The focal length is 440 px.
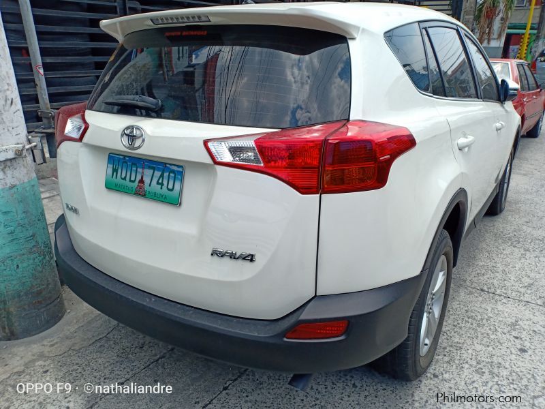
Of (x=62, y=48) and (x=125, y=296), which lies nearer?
(x=125, y=296)

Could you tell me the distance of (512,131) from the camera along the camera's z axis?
4023 millimetres

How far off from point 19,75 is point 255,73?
5975mm

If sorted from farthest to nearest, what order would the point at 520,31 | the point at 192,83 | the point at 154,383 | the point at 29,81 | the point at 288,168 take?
the point at 520,31 → the point at 29,81 → the point at 154,383 → the point at 192,83 → the point at 288,168

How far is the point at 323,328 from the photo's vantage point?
1606mm

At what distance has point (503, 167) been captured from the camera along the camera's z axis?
13.1 ft

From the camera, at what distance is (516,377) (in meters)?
2.31

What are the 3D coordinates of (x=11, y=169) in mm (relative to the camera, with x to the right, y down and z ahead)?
(-1412, -190, 2385)

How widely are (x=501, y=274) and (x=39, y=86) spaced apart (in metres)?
4.94

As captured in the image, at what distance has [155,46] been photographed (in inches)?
81.5

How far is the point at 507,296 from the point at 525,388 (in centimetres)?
99

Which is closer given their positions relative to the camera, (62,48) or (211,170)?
(211,170)

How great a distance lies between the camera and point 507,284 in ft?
10.8

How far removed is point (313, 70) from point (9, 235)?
190 cm

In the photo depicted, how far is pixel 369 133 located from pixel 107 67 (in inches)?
59.0

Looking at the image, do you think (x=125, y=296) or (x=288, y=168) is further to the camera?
(x=125, y=296)

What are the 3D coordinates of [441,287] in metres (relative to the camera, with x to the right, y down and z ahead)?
(0.90, 0.44, 2.36)

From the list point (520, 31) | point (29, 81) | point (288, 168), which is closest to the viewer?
point (288, 168)

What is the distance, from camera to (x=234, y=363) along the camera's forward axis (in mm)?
1707

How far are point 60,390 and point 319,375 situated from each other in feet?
4.36

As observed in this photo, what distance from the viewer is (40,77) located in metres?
4.82

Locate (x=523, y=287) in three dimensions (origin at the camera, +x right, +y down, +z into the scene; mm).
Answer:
(1842, 607, 3238)

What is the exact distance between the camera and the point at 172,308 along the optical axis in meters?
1.78
